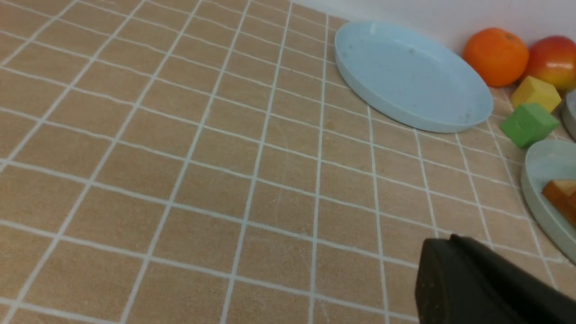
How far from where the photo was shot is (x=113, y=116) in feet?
0.895

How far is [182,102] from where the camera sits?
0.305 metres

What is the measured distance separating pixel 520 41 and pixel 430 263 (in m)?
0.475

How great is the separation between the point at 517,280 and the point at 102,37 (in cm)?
33.9

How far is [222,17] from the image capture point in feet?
1.364

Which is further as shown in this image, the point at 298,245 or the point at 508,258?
the point at 508,258

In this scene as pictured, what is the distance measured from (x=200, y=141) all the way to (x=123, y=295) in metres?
0.120

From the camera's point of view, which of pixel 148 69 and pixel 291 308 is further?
pixel 148 69

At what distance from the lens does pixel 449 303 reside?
0.282 ft

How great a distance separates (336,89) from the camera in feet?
1.278

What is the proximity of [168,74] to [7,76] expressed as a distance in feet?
0.350

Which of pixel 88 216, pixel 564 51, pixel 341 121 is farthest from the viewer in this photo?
pixel 564 51

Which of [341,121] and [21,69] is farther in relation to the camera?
[341,121]

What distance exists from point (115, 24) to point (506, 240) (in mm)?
363

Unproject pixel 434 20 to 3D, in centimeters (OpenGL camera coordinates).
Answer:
(18.0, 18.3, -51.0)

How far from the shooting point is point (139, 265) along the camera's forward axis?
0.207 metres

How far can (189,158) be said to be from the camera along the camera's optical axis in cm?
26.8

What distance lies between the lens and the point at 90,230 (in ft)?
0.695

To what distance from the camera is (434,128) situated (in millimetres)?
382

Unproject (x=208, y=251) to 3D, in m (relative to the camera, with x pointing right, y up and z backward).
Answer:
(-0.045, -0.047, -0.225)

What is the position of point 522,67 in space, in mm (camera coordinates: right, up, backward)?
(271, 117, -478)

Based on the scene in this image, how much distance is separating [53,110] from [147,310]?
5.90 inches

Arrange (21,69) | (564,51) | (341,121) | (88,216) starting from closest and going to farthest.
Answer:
(88,216)
(21,69)
(341,121)
(564,51)
